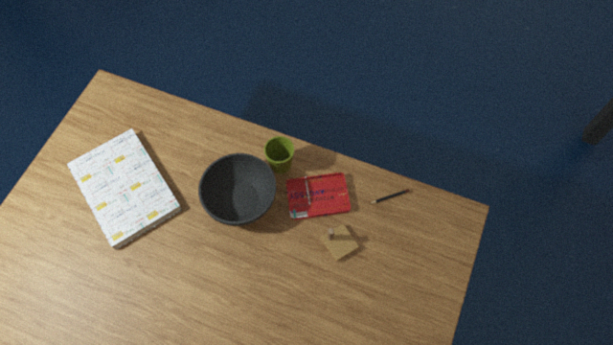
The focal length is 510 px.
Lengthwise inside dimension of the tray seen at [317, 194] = 13.2 centimetres
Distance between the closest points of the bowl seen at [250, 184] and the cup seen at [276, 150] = 0.8 centimetres
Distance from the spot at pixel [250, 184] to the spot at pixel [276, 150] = 9.8 centimetres
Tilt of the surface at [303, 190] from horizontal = 0 degrees
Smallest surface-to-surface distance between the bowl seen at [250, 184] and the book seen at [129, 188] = 5.7 centimetres
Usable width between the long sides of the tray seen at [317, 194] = 9.2 centimetres
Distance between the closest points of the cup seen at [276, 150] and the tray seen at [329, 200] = 2.2 centimetres
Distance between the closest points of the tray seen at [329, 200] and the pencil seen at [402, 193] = 4.5 centimetres
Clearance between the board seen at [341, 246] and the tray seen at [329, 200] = 2.8 centimetres
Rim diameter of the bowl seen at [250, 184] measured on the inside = 15.9 centimetres
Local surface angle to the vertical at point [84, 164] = 90 degrees
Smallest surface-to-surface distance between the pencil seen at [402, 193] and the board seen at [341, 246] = 7.9 centimetres
